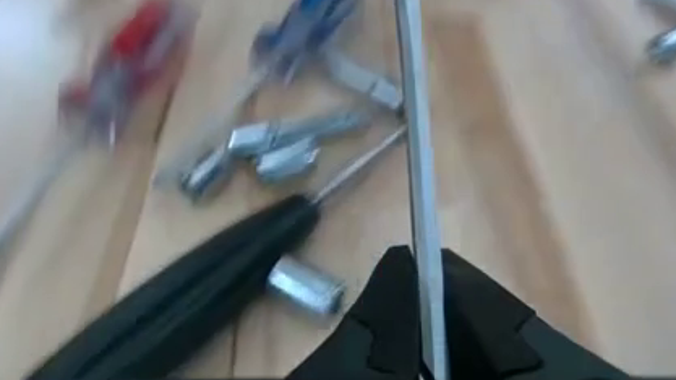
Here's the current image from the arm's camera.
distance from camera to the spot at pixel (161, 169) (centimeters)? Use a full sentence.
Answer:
The range from the camera to the spot at pixel (161, 169) is 24.9 cm.
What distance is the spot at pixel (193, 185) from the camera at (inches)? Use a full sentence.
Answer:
The camera sees the spot at pixel (193, 185) at a depth of 9.0 in.
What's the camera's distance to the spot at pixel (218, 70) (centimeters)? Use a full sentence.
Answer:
The depth of the spot at pixel (218, 70) is 30.0 cm.
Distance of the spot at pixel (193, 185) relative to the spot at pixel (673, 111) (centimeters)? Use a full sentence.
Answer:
Between the spot at pixel (673, 111) and the spot at pixel (193, 185), the distance is 25.4 cm.
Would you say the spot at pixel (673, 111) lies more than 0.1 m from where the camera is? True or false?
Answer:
true
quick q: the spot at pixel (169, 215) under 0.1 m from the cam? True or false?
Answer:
false
